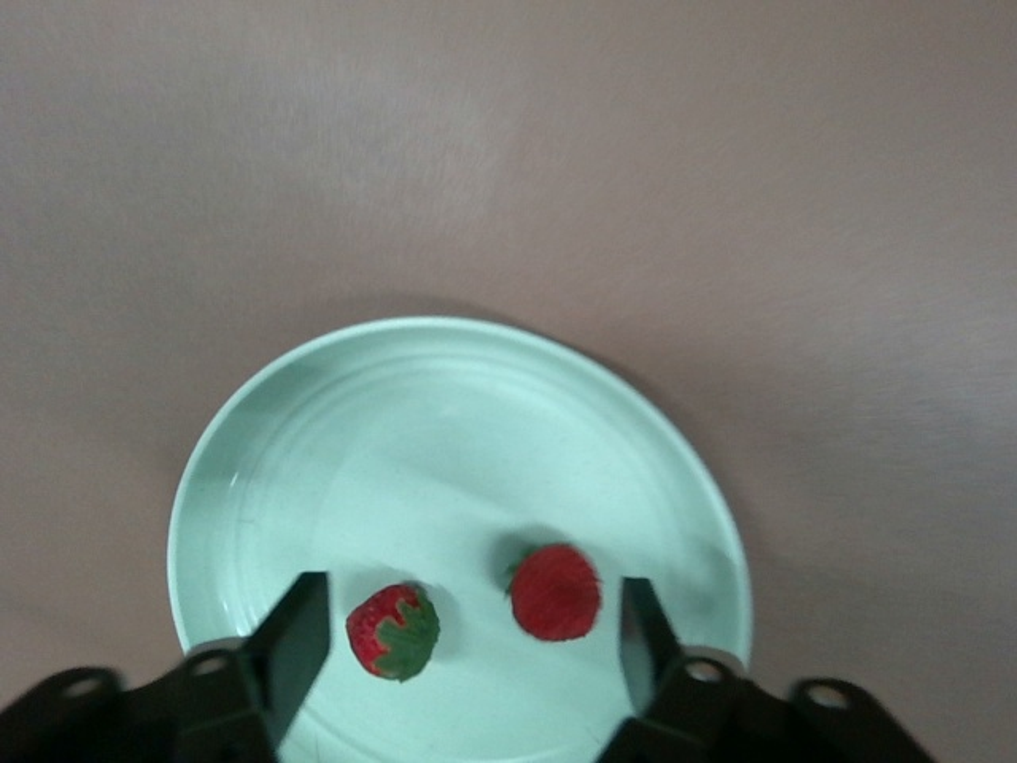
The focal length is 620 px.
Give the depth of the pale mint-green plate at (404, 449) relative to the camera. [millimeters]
219 millimeters
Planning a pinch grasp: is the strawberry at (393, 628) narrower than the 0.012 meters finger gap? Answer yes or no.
no
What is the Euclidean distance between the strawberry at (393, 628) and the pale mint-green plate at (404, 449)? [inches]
2.4 inches
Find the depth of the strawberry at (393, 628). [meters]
0.205 meters
